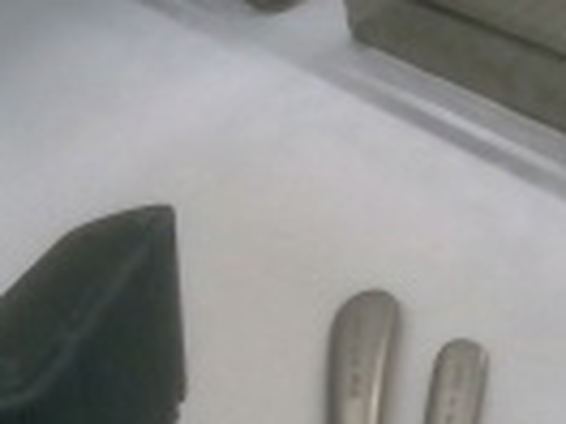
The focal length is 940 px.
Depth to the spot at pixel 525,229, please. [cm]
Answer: Measured from the camera, the spot at pixel 525,229 is 27.0 centimetres away.
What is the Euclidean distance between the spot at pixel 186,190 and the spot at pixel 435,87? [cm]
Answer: Between the spot at pixel 186,190 and the spot at pixel 435,87, the distance is 9.5 centimetres.
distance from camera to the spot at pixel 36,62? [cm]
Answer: The spot at pixel 36,62 lies at roughly 39.4 centimetres from the camera.
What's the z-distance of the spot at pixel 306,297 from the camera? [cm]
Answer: Seen from the camera, the spot at pixel 306,297 lies at a depth of 26.7 centimetres.
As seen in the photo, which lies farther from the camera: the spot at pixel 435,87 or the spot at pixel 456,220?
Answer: Of the spot at pixel 435,87 and the spot at pixel 456,220, the camera is farther from the spot at pixel 435,87.
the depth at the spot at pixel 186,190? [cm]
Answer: The z-distance from the camera to the spot at pixel 186,190 is 31.4 centimetres.
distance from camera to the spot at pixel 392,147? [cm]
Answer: The depth of the spot at pixel 392,147 is 31.0 centimetres.
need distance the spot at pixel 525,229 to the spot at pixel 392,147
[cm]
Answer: The distance separating the spot at pixel 525,229 and the spot at pixel 392,147 is roughly 6.0 centimetres.
